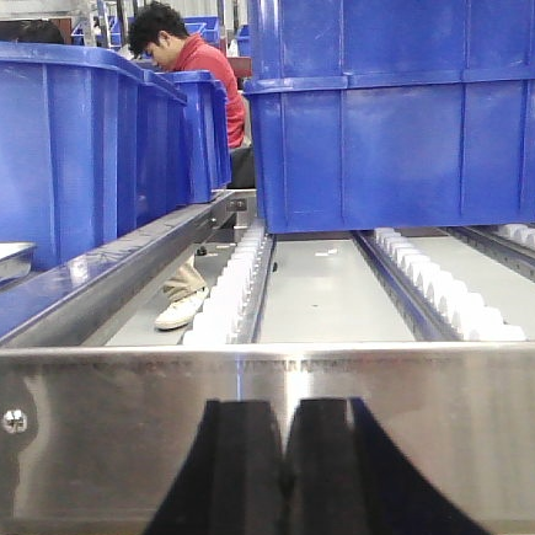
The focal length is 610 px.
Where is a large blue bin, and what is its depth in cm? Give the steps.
Location: (207, 116)
Edges: (191, 71), (216, 188)
Size in pixels = √((216 - 191)² + (188 - 71)²) = 120 px
Actual size ≈ 20.4 cm
Distance = focal length · actual size / size in pixels = 610 · 20.4 / 120 = 103.7 cm
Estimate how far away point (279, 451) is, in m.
0.098
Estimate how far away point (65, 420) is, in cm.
21.6
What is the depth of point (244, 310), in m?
0.425
